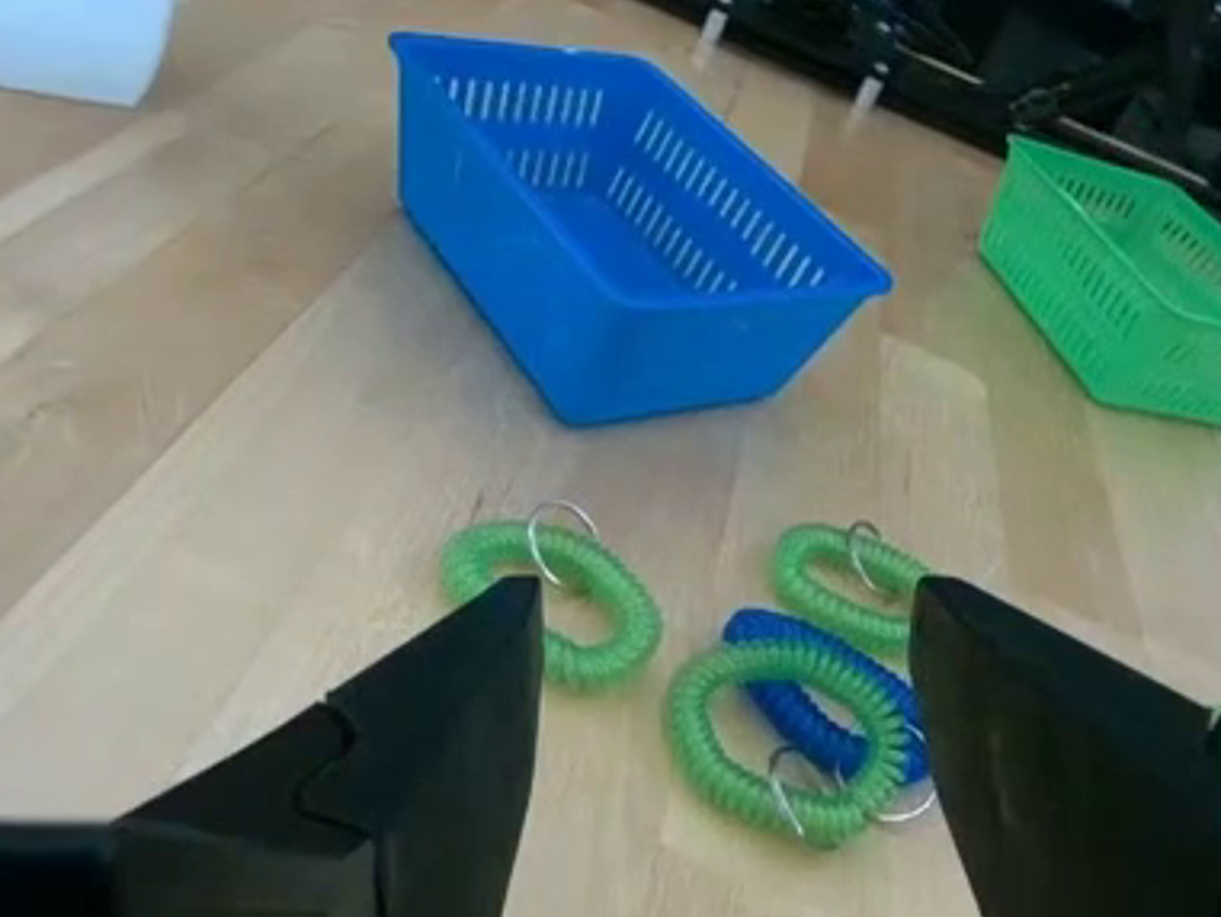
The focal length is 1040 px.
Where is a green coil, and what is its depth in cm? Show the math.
Pixel: (834, 816)
Edges: (672, 691), (898, 782)
Size in pixels = √((898 − 672)² + (782 − 691)²) = 244 px
Real size ≈ 5.9 cm
Distance from the camera = focal length × real size ÷ size in pixels = 1040 × 5.9 ÷ 244 = 25.1 cm
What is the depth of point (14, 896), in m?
0.04
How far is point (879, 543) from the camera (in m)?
0.32
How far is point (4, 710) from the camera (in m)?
0.20
